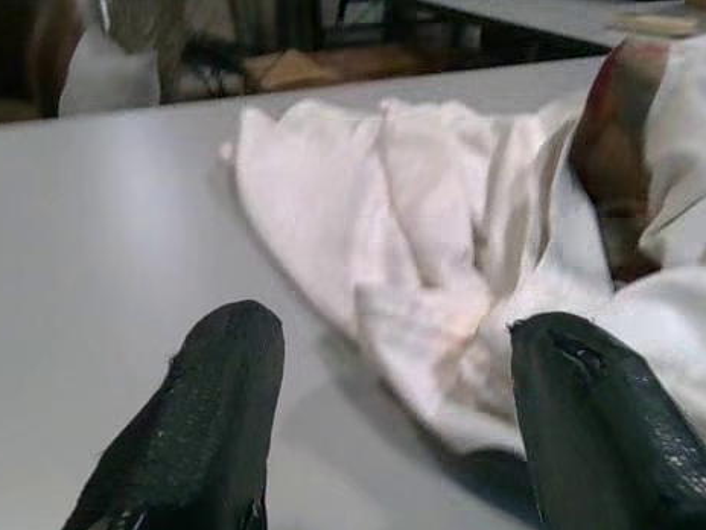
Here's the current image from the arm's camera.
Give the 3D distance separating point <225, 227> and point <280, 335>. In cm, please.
32.5 centimeters.
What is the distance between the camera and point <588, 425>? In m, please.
0.072 meters.
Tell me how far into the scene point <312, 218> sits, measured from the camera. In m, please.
0.397 meters.
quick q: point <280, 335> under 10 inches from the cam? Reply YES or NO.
YES.
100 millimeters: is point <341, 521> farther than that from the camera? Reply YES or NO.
YES.
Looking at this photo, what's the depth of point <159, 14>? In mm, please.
1234 millimeters.
